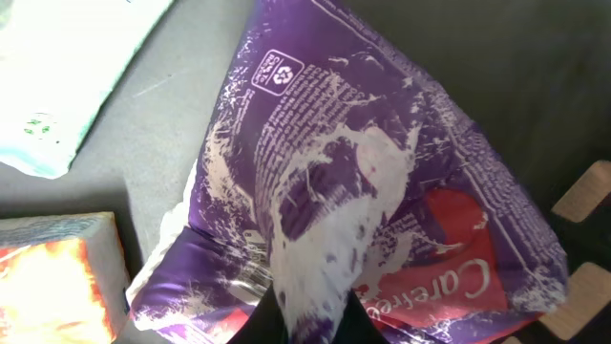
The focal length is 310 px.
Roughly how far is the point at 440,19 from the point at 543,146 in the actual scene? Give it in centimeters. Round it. Close to 7 centimetres.
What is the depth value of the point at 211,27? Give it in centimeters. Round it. Its depth is about 13 centimetres.
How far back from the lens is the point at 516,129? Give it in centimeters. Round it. 13 centimetres, roughly.
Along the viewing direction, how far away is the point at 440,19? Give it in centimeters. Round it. 13 centimetres or so.
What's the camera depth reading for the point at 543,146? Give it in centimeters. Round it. Roughly 13 centimetres.
